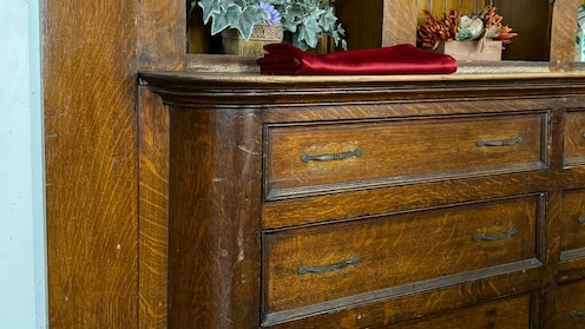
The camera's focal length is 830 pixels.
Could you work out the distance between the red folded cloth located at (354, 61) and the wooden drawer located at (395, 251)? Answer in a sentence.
It comes to 0.45m.

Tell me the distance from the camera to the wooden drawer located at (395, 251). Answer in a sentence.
It's about 1.89m away.

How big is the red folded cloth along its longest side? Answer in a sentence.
I'd say 0.43m.

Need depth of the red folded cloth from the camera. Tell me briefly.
Depth: 1.78m.

